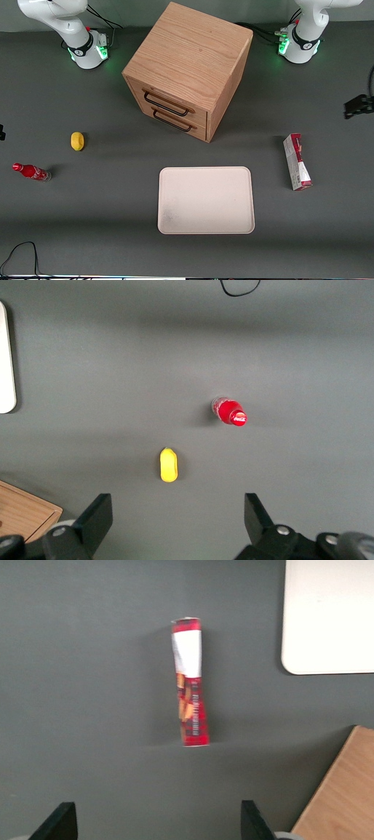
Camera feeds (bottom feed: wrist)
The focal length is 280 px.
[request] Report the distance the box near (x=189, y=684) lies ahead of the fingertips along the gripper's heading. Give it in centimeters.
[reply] 30.2 centimetres
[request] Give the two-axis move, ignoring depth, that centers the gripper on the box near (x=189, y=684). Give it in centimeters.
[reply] 3.3 centimetres right; 4.9 centimetres up
